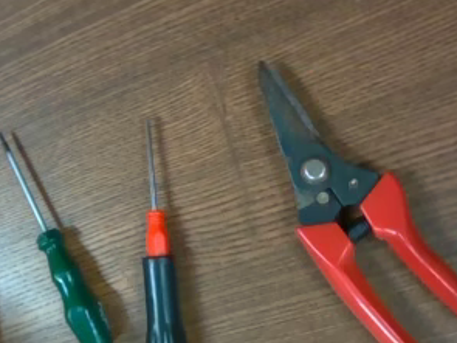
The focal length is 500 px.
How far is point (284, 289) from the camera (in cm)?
25.5
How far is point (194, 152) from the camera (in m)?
0.265
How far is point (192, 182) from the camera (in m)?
0.265
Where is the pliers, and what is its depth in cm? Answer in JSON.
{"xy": [336, 187], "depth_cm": 23.5}
